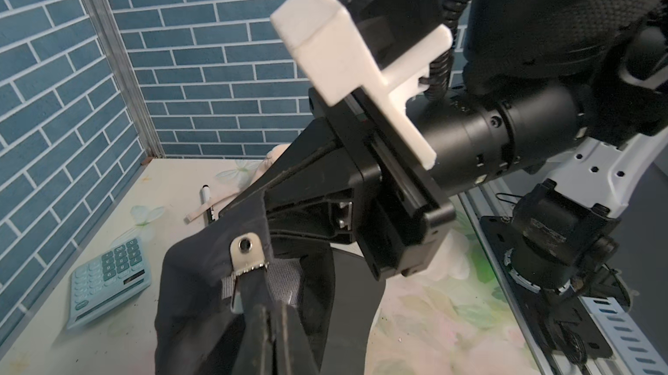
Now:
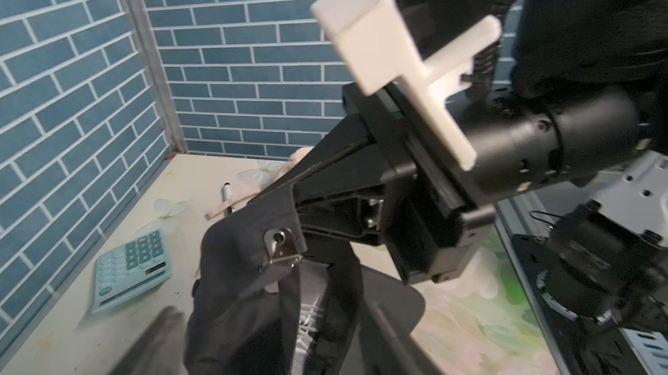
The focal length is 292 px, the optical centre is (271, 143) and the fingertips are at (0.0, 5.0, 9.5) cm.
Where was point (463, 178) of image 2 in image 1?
[424, 178]
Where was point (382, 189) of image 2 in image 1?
[350, 192]
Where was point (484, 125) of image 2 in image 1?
[442, 124]
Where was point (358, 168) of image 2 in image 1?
[327, 173]
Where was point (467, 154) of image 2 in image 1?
[427, 154]
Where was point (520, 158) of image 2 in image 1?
[476, 153]
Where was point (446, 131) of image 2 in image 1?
[406, 134]
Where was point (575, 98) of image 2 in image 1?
[522, 92]
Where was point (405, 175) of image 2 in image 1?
[371, 177]
